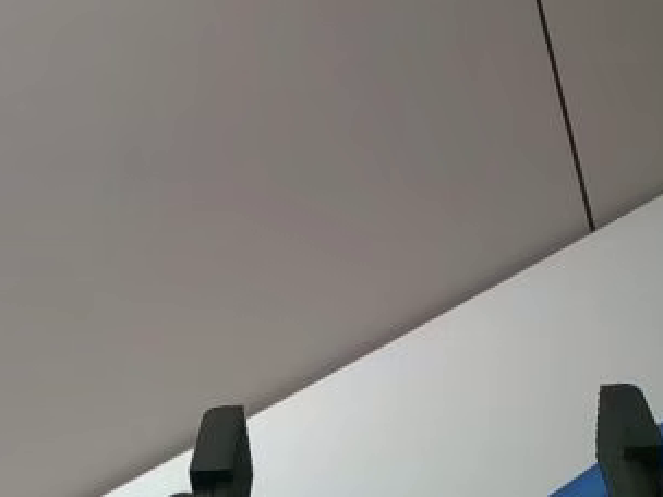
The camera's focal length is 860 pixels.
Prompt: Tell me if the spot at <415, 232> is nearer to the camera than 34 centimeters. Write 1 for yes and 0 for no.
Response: 0

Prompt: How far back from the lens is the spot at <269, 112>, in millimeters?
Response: 525 millimeters

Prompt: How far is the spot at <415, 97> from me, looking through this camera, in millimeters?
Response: 562 millimeters

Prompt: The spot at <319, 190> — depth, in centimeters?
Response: 55.4 centimeters

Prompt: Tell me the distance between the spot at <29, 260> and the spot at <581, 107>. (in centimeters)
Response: 39.0 centimeters

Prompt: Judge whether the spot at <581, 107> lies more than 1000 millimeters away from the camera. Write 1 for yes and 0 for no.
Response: 0

